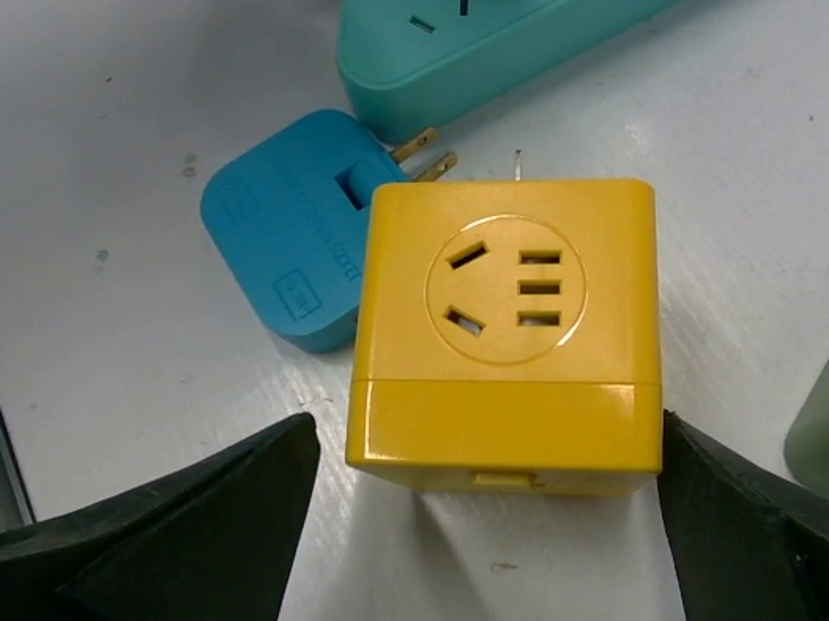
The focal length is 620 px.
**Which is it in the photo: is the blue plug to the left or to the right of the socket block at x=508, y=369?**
Left.

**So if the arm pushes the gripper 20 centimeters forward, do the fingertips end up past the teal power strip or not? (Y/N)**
Y.

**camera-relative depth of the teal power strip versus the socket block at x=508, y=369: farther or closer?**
Farther.

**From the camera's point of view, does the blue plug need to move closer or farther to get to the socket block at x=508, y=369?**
Closer.

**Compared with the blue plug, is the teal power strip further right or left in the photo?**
Right.

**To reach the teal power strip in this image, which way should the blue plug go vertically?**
Up.

